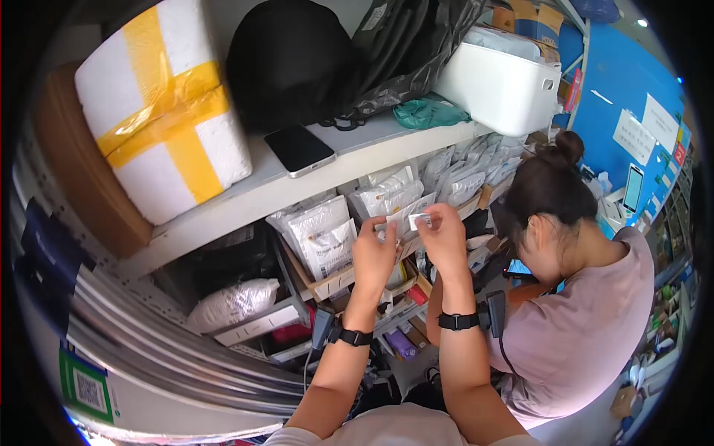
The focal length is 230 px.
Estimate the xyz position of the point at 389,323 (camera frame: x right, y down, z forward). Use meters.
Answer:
(0.184, 0.621, 1.242)

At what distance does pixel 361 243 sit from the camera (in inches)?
14.77

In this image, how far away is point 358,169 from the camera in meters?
0.336

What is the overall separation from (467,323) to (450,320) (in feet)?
0.087

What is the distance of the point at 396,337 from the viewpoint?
1.236m

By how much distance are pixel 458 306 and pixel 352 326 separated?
0.167 meters

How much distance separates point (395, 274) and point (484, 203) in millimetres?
357

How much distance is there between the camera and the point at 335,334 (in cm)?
32.6

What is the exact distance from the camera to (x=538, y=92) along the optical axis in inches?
10.11

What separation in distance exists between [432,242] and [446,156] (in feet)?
0.951

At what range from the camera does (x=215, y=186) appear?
0.864 feet

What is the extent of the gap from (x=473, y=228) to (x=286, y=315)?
0.676m

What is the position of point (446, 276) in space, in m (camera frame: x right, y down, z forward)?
(0.132, 0.086, 0.317)

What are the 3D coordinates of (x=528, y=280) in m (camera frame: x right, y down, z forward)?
(0.428, 0.156, 0.443)

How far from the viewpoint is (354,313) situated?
0.339m

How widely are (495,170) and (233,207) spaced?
598 millimetres

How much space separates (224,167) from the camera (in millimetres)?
258

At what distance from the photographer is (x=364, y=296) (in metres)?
0.345
